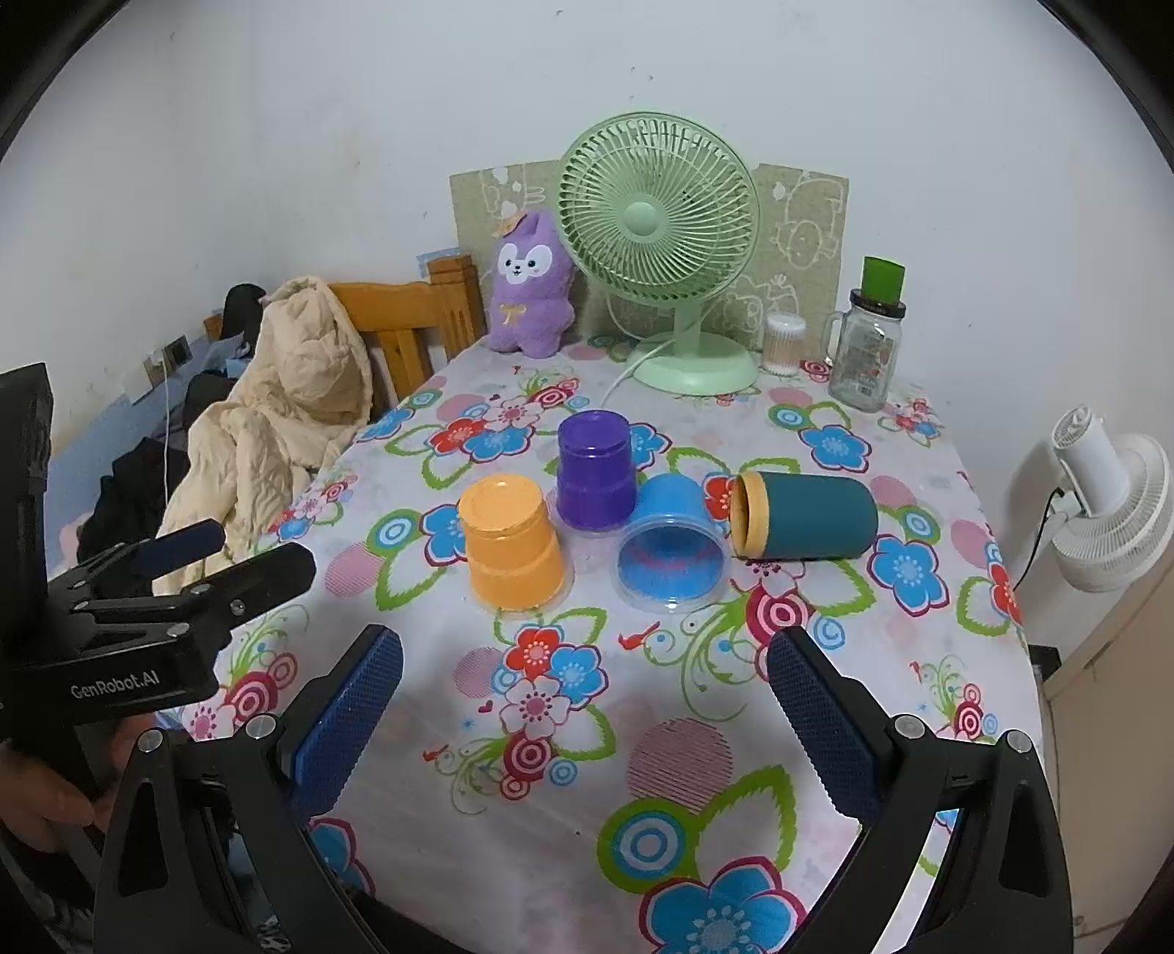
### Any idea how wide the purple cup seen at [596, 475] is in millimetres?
Approximately 57 millimeters.

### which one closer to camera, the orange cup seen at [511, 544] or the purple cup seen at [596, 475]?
The orange cup.

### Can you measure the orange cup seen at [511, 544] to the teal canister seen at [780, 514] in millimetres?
Approximately 179 millimeters.

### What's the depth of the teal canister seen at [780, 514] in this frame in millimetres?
Approximately 288 millimeters.

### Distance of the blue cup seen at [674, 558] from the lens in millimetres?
Approximately 316 millimeters.

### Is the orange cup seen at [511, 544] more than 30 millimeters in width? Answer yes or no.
Yes.

